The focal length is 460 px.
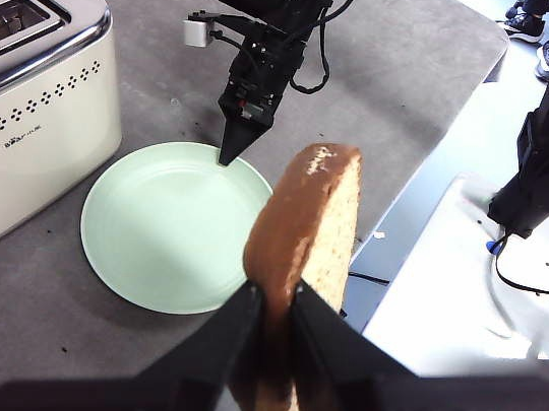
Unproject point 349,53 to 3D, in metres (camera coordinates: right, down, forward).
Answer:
(0.120, -0.245, 0.736)

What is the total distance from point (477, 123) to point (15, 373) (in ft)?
6.362

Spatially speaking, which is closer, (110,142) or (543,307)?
(110,142)

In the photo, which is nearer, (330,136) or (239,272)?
(239,272)

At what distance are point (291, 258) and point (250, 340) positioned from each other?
0.022m

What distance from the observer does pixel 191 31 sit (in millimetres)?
480

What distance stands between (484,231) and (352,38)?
0.385 meters

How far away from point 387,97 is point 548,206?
10.88 inches

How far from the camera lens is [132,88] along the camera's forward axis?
0.596m

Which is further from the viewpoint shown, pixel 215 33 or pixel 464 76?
pixel 464 76

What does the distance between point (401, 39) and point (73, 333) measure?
674 mm

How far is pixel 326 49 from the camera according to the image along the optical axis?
2.393 feet

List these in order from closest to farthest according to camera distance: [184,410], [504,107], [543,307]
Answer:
[184,410]
[543,307]
[504,107]

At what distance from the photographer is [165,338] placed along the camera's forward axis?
42.9cm

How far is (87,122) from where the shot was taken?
0.432 m

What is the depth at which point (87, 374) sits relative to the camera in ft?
1.310

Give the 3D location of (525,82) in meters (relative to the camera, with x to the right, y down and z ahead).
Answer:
(1.178, -0.580, 2.171)

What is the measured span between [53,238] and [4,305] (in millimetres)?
76

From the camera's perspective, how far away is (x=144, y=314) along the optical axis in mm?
438

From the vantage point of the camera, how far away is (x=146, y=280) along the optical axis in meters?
0.447

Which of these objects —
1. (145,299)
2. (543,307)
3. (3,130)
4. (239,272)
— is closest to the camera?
(3,130)

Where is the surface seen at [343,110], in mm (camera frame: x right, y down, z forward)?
(98, -137, 656)

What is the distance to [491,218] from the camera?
58.8 centimetres
